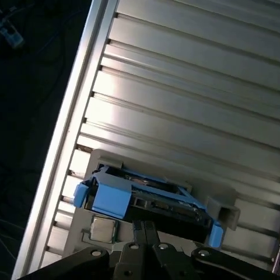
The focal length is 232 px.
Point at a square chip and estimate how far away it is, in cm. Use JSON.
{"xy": [102, 229], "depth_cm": 31.9}
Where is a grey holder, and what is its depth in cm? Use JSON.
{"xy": [221, 202], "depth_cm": 30.5}
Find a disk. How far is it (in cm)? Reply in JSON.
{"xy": [145, 195], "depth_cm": 19.3}
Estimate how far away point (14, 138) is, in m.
1.14
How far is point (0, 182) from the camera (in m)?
1.16
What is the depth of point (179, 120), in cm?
33.5
